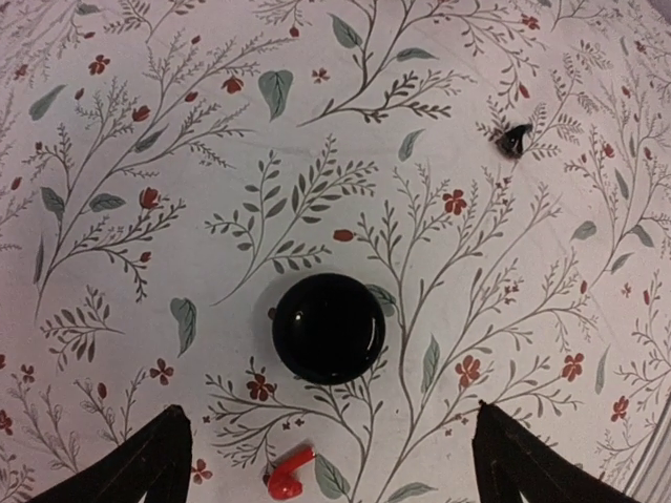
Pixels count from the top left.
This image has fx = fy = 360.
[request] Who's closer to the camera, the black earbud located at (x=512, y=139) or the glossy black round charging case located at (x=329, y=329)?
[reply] glossy black round charging case
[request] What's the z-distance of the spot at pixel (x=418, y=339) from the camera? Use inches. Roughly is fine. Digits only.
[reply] 7
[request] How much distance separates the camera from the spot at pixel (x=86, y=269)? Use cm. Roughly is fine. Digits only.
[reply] 16
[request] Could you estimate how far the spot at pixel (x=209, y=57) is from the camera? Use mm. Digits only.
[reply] 182
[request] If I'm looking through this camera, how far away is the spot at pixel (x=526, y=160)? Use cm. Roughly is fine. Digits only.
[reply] 19
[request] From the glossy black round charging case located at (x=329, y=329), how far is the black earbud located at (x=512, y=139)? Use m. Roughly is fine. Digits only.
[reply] 0.14
